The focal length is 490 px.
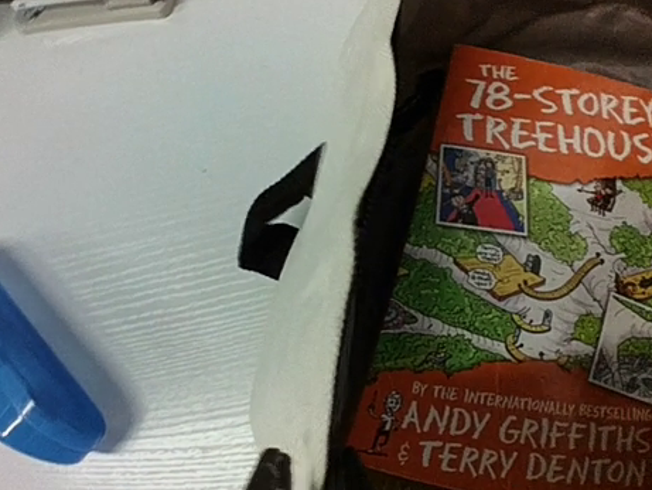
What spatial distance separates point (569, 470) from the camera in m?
0.155

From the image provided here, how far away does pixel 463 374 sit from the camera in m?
0.170

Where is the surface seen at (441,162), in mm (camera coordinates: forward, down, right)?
(198, -34, 49)

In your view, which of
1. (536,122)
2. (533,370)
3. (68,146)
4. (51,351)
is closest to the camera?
(533,370)

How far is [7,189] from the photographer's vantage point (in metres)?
0.280

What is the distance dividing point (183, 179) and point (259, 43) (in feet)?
0.324

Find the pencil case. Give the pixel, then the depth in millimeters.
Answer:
(3,353), 197 millimeters

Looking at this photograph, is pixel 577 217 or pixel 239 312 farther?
pixel 239 312

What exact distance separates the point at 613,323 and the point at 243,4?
28.4 centimetres

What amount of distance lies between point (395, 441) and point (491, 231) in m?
0.089

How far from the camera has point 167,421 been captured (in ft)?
0.758

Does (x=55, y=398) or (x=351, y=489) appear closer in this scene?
(x=351, y=489)

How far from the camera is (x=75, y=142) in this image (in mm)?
282

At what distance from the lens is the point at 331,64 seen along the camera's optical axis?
27.4 centimetres

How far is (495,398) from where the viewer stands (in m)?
0.166

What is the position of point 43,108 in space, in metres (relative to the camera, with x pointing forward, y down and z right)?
(0.294, -0.094, -0.199)

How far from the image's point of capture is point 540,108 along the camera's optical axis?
20.1cm

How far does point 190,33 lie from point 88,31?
0.089 metres
